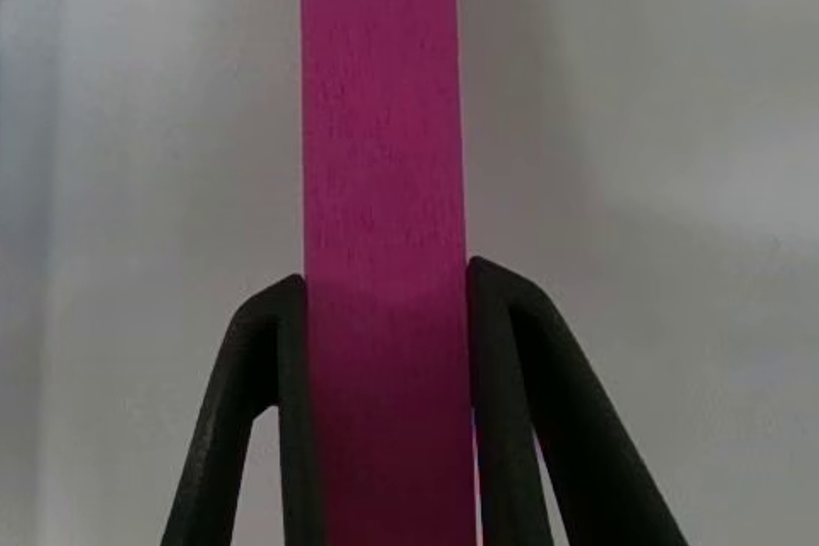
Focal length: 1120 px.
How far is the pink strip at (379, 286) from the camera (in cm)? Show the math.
Physical span: about 1.7 cm
Opposite edges: (308, 289), (465, 283)
Apparent span = sqrt((465 - 308)^2 + (289 - 283)^2) = 157 px
Depth = focal length * physical span / apparent span = 1120 * 1.7 / 157 = 12.1 cm
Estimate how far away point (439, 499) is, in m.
0.122
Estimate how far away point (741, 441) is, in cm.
14.0
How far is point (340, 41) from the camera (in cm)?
12.6
